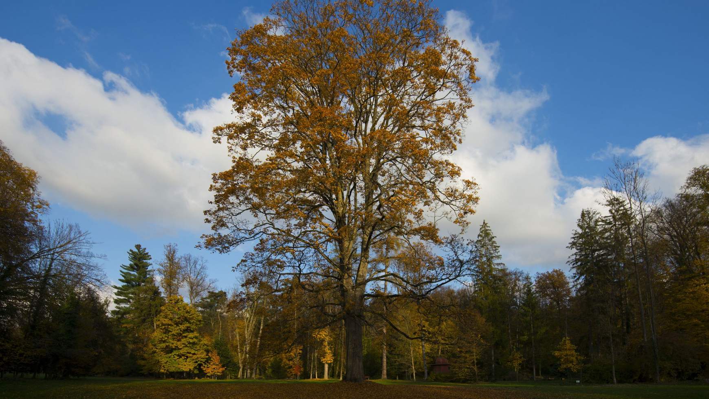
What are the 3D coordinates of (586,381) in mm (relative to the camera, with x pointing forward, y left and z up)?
(28328, -16754, -13127)

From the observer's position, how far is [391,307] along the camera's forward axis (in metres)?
16.4

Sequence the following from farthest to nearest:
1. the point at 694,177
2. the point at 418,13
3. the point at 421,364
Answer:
the point at 421,364 > the point at 694,177 > the point at 418,13

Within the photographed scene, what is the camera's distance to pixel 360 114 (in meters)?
15.0

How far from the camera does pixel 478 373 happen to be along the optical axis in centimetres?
3484

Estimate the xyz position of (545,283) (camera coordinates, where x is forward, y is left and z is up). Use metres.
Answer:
(43.59, -21.17, -9.31)

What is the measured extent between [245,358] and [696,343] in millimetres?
30575

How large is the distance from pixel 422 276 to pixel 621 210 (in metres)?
22.1

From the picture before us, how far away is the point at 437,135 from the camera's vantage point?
14328mm

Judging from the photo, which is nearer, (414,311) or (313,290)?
(313,290)

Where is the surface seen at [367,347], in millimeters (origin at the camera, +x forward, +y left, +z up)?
(43094, -1407, -16172)

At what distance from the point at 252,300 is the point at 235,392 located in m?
2.70

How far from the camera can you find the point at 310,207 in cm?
1459

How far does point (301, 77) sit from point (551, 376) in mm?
40627

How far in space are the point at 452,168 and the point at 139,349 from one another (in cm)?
3845

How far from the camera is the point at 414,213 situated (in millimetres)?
13602

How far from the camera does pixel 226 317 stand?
181 ft

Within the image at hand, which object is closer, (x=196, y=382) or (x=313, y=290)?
(x=313, y=290)

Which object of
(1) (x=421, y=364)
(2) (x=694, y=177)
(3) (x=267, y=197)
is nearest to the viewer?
(3) (x=267, y=197)

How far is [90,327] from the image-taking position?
2884 cm

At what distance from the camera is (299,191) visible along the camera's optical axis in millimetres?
13117

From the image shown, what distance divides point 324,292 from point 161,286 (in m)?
32.9

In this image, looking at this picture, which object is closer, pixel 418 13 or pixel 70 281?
pixel 418 13
